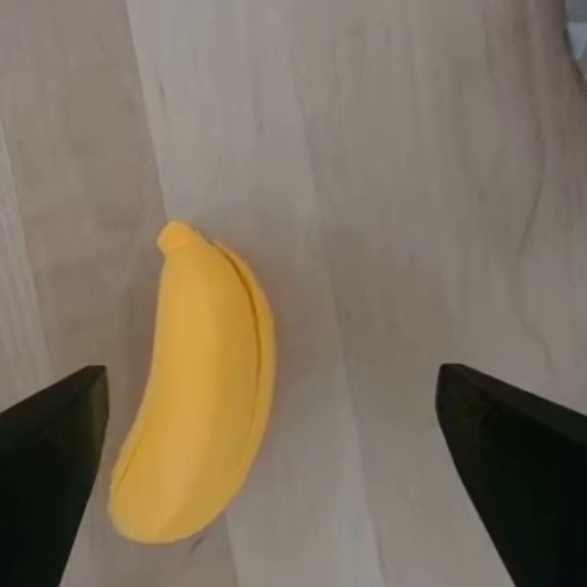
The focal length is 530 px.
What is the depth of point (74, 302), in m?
0.173
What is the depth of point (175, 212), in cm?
16.7
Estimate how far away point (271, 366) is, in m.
0.147
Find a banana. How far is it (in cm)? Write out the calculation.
Location: (198, 429)
Endpoints: (171, 539), (229, 250)
Span in pixels = √((229 − 171)² + (539 − 250)²) = 295 px
True span ≈ 8.5 cm
Depth = focal length × true span ÷ span in pixels = 530 × 8.5 ÷ 295 = 15.3 cm
